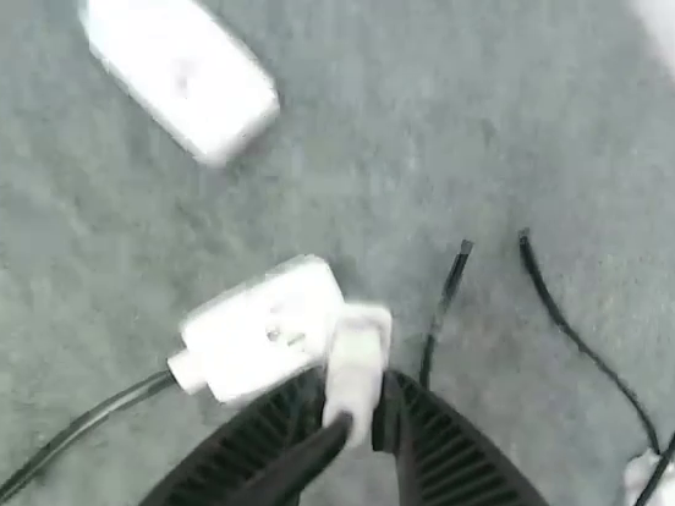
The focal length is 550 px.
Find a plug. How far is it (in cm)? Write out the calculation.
Pixel: (262, 333)
Opposite edges: (175, 378), (341, 294)
Size in the image = √((341 − 175)² + (378 − 294)²) = 186 px
True size ≈ 6.2 cm
Depth = focal length × true size ÷ size in the image = 550 × 6.2 ÷ 186 = 18.3 cm
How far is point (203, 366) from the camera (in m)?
0.181
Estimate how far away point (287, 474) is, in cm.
9.0
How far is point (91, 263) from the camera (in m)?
0.176
